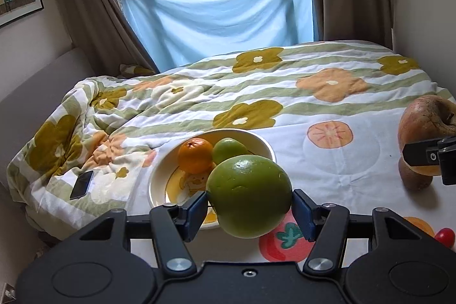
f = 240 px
<question>To stop the small red fruit at (442, 235) from being pushed sideways into the orange at (196, 152), which side of the small red fruit at (442, 235) should a stopper go on, right or left, as the camera sees it?</question>
<answer>left</answer>
<question>If I tell someone to run a cable straight from the camera to one object, which needs less cable, the green apple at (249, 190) or the orange at (196, 152)?</question>
<answer>the green apple</answer>
<question>Suppose one were moved onto the camera's line of sight to the other, both keeping their distances. Which of the orange at (196, 152) or the green apple would do the blocking?</question>
<answer>the green apple</answer>
<question>If I exchange the positions of the small red fruit at (442, 235) and the green apple, which way does the green apple travel in this photo, left or right?</question>
<answer>right</answer>
